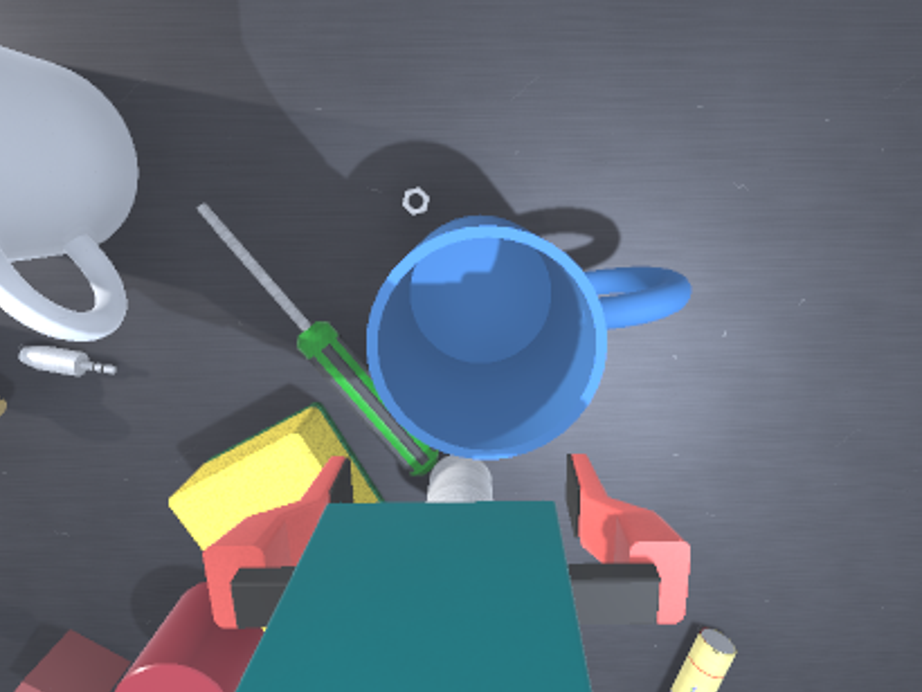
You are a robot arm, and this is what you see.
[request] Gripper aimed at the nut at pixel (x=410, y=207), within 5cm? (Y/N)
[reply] N
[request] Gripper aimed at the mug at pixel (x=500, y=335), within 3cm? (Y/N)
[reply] Y
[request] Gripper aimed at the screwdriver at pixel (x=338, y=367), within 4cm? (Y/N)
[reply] N
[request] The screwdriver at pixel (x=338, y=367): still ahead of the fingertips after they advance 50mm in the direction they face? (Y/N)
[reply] Y
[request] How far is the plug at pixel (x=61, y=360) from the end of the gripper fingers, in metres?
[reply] Approx. 0.189m
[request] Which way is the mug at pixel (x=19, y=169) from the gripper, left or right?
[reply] Left
